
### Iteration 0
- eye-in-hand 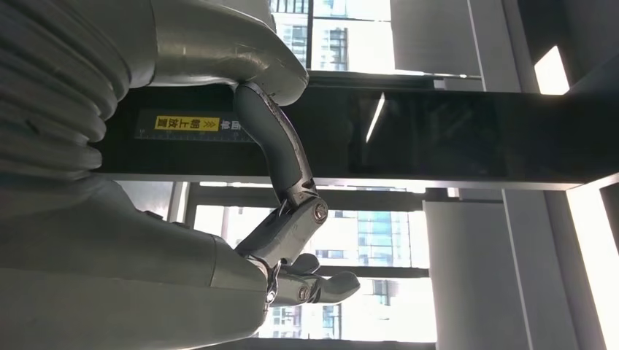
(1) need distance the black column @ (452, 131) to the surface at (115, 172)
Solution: 45.8 cm.

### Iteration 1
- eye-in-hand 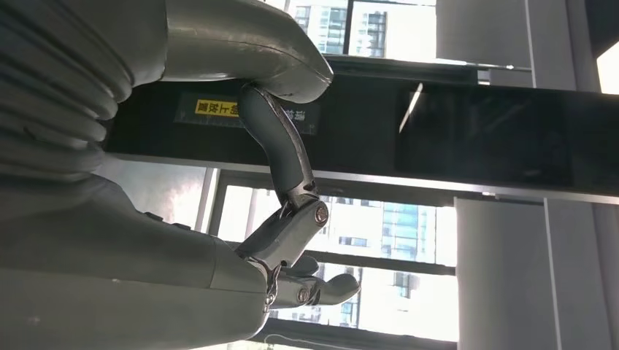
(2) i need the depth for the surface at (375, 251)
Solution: 257.8 cm.
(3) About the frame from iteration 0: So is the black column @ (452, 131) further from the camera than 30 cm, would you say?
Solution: Yep.
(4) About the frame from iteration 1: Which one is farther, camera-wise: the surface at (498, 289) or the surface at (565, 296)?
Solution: The surface at (498, 289).
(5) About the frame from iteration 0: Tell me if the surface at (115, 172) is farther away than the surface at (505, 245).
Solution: Nope.
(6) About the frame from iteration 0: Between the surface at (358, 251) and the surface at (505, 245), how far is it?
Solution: 105.5 cm.
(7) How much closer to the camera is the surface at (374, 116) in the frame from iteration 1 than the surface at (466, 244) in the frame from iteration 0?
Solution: 190.8 cm.
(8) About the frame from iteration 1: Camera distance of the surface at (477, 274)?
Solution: 219.9 cm.
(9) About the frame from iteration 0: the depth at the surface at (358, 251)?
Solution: 263.1 cm.
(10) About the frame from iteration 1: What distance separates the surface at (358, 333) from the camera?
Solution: 233.7 cm.
